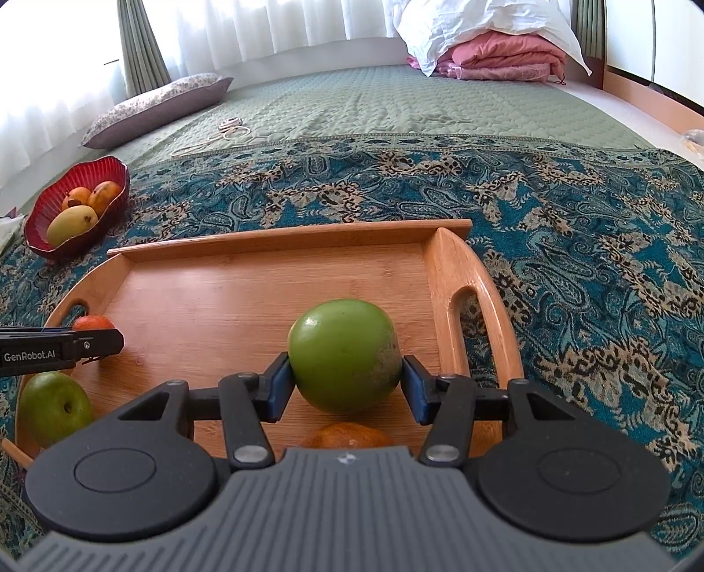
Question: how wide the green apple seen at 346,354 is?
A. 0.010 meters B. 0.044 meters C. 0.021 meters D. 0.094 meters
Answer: B. 0.044 meters

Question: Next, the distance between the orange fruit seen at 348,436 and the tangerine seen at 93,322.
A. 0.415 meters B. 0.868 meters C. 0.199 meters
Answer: C. 0.199 meters

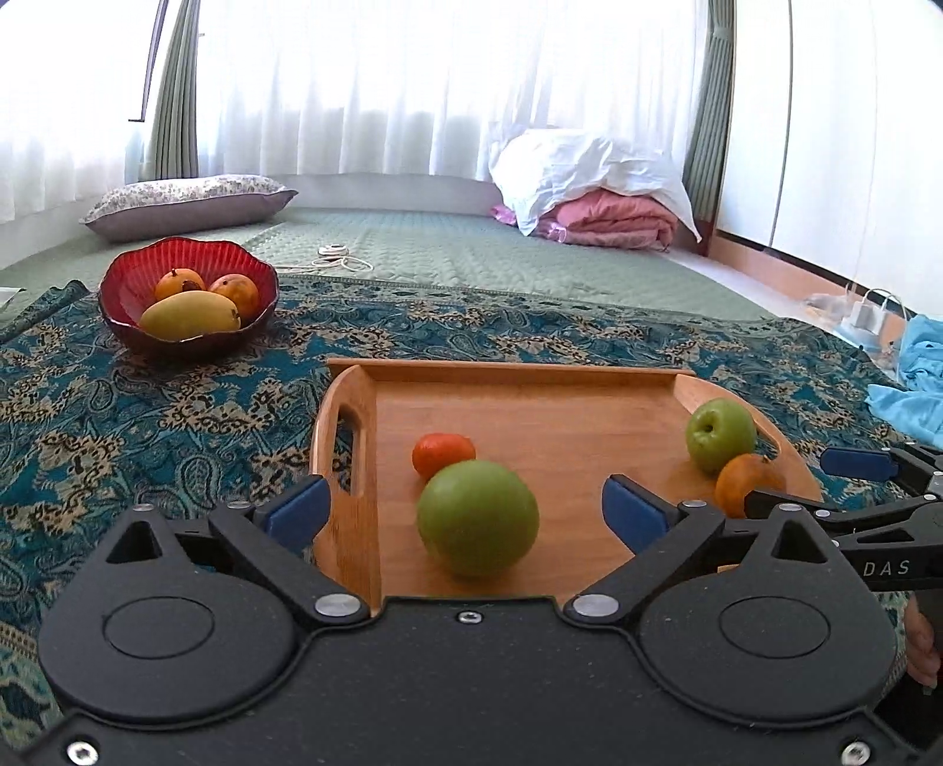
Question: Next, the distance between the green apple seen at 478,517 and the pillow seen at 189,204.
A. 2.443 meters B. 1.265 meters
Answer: B. 1.265 meters

